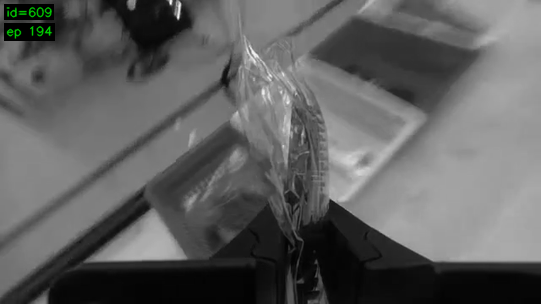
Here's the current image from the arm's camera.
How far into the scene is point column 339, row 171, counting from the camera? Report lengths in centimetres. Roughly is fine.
30 cm.

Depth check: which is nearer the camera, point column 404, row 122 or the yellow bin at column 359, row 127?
Point column 404, row 122.

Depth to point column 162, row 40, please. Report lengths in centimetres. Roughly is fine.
234 cm.

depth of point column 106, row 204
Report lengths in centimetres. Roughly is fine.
152 cm.

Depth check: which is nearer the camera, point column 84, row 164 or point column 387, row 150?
Point column 387, row 150.

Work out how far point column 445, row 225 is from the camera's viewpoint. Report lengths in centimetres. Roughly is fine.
25 cm.

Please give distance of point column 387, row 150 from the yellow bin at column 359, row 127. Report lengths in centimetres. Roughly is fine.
8 cm.

